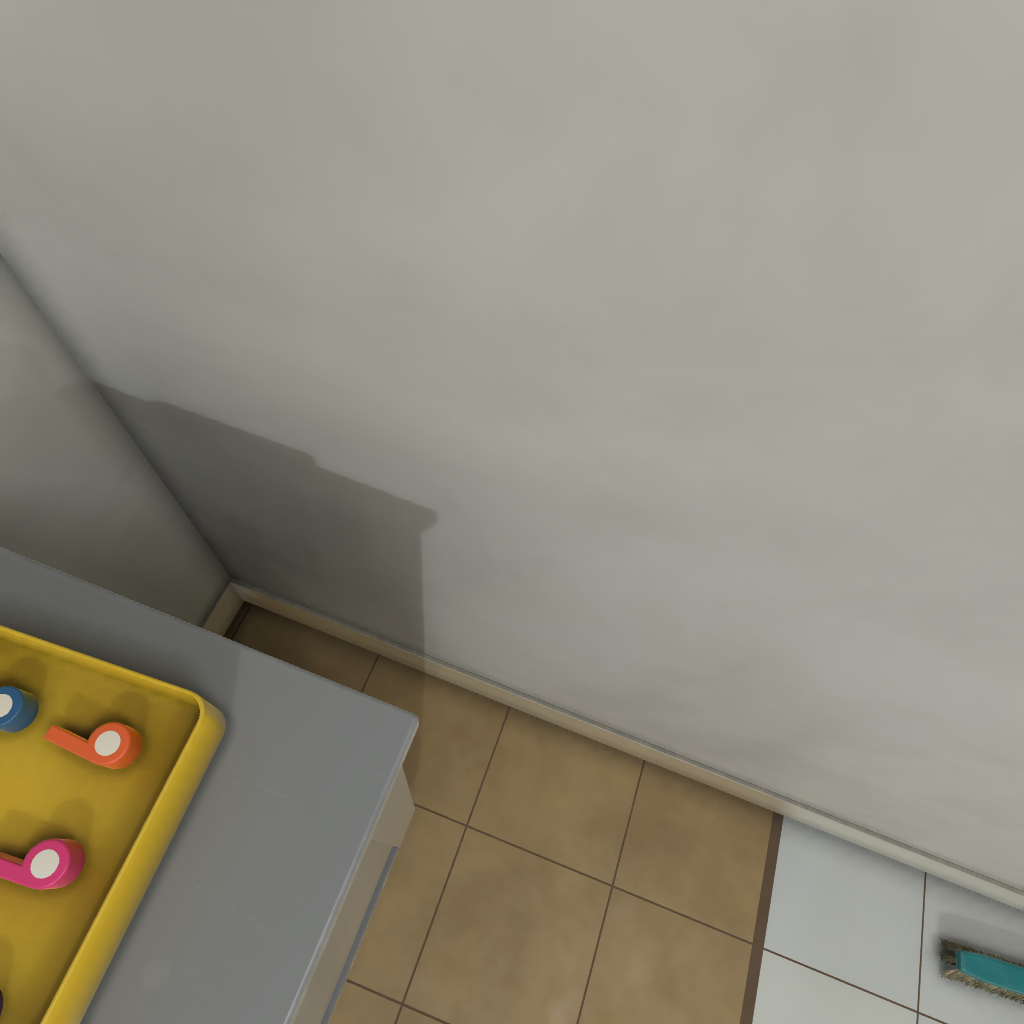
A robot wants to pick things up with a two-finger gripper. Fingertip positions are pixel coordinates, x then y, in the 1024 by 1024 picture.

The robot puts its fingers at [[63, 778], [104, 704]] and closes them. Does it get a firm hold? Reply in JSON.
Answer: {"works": true}

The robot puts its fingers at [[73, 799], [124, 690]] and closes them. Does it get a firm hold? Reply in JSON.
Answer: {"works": false, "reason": "blocked"}

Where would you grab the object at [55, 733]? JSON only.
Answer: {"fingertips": [[35, 739], [159, 756]]}

